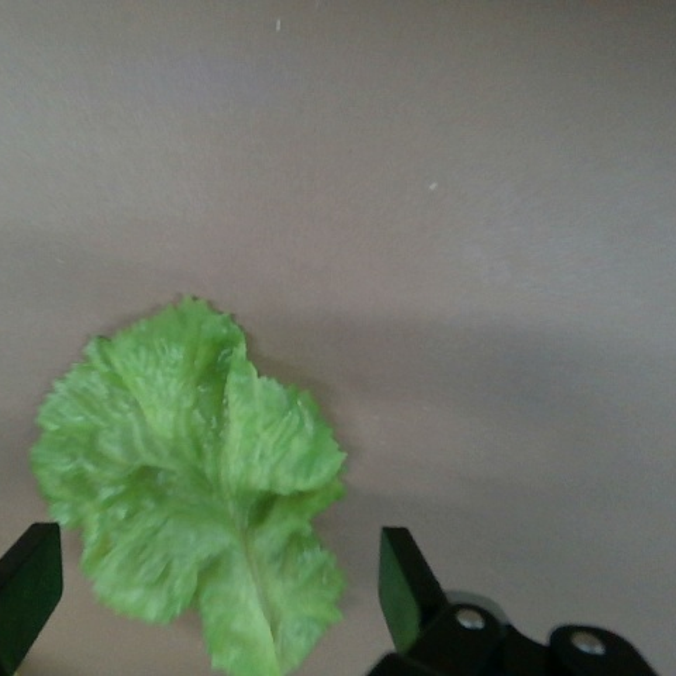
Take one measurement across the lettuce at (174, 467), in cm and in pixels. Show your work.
Real span ≈ 15.4 cm
Endpoints: (73, 366), (330, 623)
Span in pixels = sqrt((330 - 73)^2 + (623 - 366)^2) = 363 px
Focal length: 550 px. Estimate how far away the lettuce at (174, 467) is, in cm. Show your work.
Distance from the camera = focal length * real span / span in pixels = 550 * 15.4 / 363 = 23.3 cm
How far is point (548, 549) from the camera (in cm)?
23.7
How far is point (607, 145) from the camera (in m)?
0.209
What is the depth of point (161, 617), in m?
0.201
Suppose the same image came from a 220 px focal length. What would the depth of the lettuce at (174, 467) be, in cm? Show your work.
Distance from the camera = focal length * real span / span in pixels = 220 * 15.4 / 363 = 9.3 cm
